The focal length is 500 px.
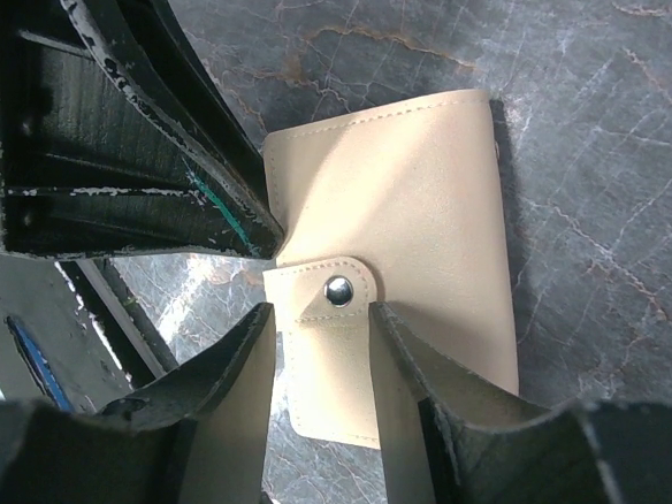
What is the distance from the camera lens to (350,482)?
0.180 metres

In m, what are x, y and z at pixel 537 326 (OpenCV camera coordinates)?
(0.057, 0.021, 0.141)

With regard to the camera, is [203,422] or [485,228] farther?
[485,228]

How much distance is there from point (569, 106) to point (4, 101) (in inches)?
5.37

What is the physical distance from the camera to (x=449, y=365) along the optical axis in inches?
3.73

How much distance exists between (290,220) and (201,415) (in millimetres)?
105

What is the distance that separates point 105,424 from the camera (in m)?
0.041

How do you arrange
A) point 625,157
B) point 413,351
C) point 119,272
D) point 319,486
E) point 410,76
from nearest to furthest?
point 413,351 < point 625,157 < point 410,76 < point 319,486 < point 119,272

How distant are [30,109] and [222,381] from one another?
8.6cm

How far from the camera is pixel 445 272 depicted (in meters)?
0.138

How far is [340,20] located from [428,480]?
0.151m

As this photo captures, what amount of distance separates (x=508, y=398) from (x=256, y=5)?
6.64 inches

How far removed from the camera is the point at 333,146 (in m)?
0.155

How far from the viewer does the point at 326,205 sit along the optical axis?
158 millimetres

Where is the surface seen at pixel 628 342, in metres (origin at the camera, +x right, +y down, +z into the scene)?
(0.076, 0.023, 0.129)

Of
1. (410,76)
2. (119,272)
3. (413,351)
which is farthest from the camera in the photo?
(119,272)

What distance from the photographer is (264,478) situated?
203 mm

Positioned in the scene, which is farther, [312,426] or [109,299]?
[109,299]

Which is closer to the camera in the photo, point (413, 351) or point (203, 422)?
point (203, 422)

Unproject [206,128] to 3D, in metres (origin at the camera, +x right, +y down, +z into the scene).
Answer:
(-0.040, -0.038, 0.153)

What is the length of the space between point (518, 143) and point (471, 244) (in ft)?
0.106

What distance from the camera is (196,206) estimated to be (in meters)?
0.147

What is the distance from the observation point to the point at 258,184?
171 millimetres
